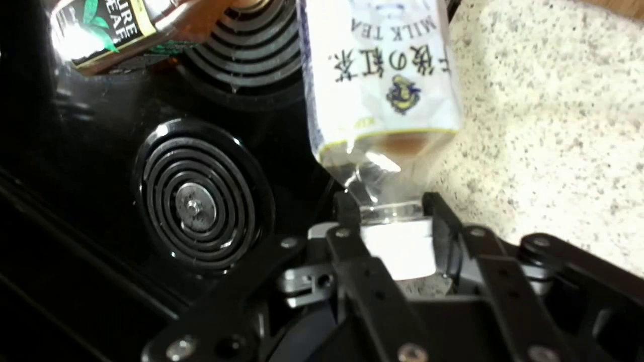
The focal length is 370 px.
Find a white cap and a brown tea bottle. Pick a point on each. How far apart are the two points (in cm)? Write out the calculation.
White cap: pixel (399, 249), depth ≈ 14.4 cm
Brown tea bottle: pixel (151, 35), depth ≈ 28.2 cm
Gap across the image ≈ 21.3 cm
Depth gap = 28.2 - 14.4 = 13.8 cm
Straight-line distance = √(gap across the image² + depth gap²) = √(21.3² + 13.8²) = 25.4 cm
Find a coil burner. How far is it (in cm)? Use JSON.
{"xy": [247, 66], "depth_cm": 32.7}
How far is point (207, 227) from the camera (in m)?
0.413
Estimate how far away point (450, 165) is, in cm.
34.9
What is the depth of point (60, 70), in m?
0.431
